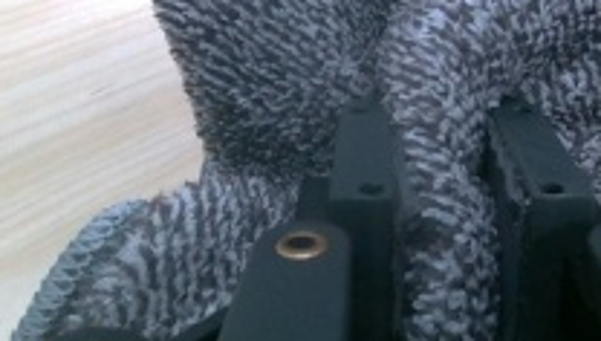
By my estimate, pixel (128,131) is 8.0 inches from the camera.
Looking through the camera, pixel (443,30) is about 3.4 inches away.
Pixel (550,82) has a depth from the camera of 3.6 inches.
Along the camera's viewing axis, pixel (96,1) is 9.0 inches out.
The nearer to the camera, of pixel (561,270) and pixel (41,145), is pixel (561,270).
In this image, the depth of pixel (4,36) is roughly 8.6 inches.
A string stretched from pixel (96,1) to pixel (561,270) would measure 7.9 inches.
From pixel (550,82) to pixel (443,30) it is 0.8 inches.
